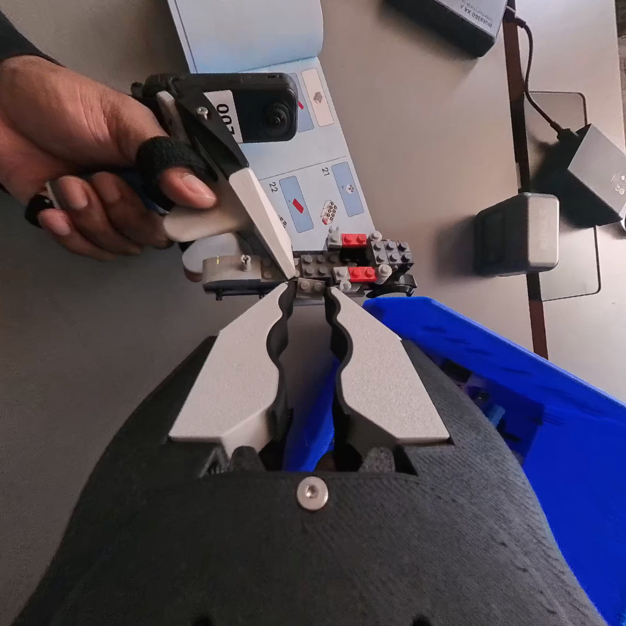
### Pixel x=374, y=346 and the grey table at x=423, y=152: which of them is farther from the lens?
the grey table at x=423, y=152

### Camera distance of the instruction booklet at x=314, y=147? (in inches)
10.5 inches

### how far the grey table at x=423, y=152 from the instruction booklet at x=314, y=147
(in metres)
0.124 metres

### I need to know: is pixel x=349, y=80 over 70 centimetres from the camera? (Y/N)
N

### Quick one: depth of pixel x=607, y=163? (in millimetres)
308 millimetres

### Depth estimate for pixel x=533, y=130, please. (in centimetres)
32.1 centimetres

